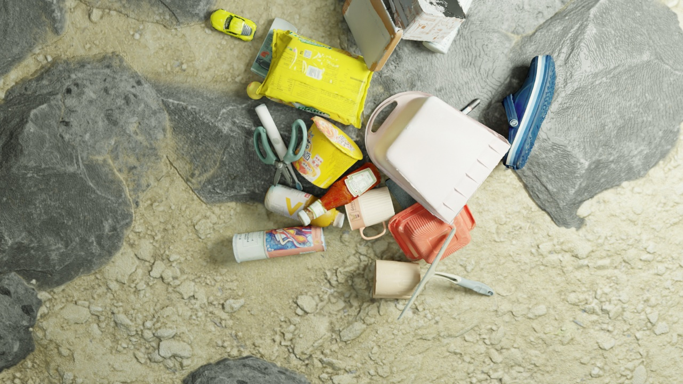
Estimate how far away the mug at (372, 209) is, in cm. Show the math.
Endpoints: (348, 222), (394, 207)
Real span: about 11.1 cm
Span in the image = sqrt((394 - 348)^2 + (222 - 207)^2) = 48 px
Focal length: about 490 px
Depth = focal length * real span / span in the image = 490 * 11.1 / 48 = 113.3 cm
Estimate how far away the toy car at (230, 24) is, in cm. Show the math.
Endpoints: (210, 16), (254, 33)
Real span: about 10.7 cm
Span in the image = sqrt((254 - 210)^2 + (33 - 16)^2) = 47 px
Depth = focal length * real span / span in the image = 490 * 10.7 / 47 = 111.6 cm
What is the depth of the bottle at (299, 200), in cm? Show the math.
Endpoints: (265, 195), (343, 220)
Real span: about 19.0 cm
Span in the image = sqrt((343 - 265)^2 + (220 - 195)^2) = 82 px
Depth = focal length * real span / span in the image = 490 * 19.0 / 82 = 113.5 cm
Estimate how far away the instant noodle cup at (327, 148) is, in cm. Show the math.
Endpoints: (312, 117), (362, 159)
Real span: about 14.6 cm
Span in the image = sqrt((362 - 312)^2 + (159 - 117)^2) = 65 px
Depth = focal length * real span / span in the image = 490 * 14.6 / 65 = 110.1 cm
